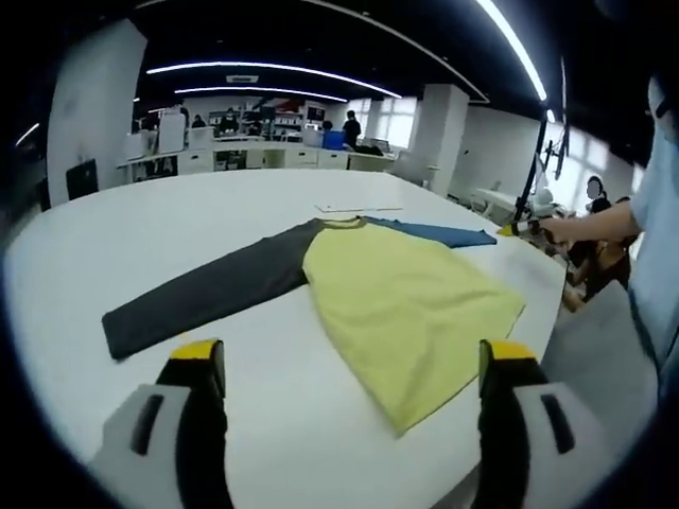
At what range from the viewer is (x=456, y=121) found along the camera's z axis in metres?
3.708

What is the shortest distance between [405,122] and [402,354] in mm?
6395

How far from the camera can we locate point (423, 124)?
13.363 ft

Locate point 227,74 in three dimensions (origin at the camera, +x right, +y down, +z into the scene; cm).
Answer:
(-315.5, -451.0, 378.8)

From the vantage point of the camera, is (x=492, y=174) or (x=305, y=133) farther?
(x=492, y=174)

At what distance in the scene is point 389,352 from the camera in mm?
227

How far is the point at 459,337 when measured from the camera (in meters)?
0.257

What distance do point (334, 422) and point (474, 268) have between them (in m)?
0.406

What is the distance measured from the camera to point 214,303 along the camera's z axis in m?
0.241

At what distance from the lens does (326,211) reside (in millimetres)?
581

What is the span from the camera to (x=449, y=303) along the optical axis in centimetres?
31.5

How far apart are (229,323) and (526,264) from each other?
72.9cm

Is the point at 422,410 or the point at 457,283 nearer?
the point at 422,410

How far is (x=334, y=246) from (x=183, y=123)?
7.286ft

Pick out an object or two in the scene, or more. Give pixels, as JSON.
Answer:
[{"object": "table", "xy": [127, 228]}]

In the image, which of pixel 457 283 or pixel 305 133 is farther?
pixel 305 133

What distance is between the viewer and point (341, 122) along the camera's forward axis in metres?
6.613

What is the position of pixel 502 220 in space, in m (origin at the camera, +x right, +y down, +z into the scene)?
(1.700, -0.323, 2.056)
